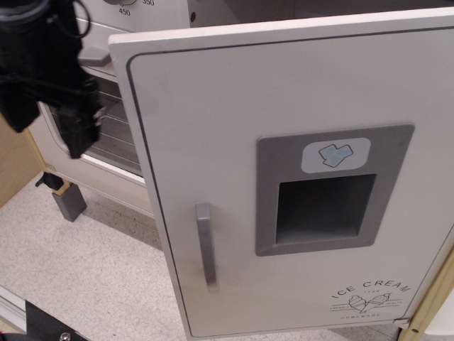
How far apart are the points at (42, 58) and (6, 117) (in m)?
0.08
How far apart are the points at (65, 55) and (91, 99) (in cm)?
3.9
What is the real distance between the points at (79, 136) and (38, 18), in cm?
7.7
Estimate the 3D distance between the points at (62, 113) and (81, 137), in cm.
2.4
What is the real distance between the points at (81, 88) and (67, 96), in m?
0.02
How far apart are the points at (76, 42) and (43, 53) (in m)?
0.03
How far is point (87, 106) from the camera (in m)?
0.28
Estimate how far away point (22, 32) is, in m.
0.24
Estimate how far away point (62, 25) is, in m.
0.27
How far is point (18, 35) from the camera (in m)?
0.24
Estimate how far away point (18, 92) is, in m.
0.32
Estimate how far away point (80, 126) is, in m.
0.28
